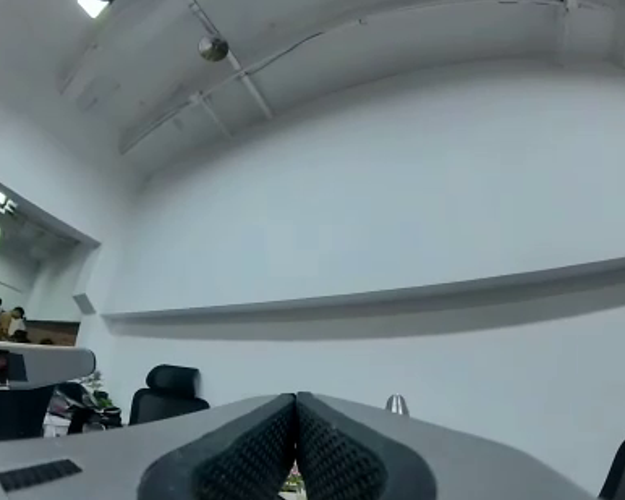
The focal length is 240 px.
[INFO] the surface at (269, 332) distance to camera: 3.9 feet
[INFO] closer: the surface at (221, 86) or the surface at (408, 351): the surface at (408, 351)
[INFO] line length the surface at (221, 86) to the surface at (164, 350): 6.6 feet
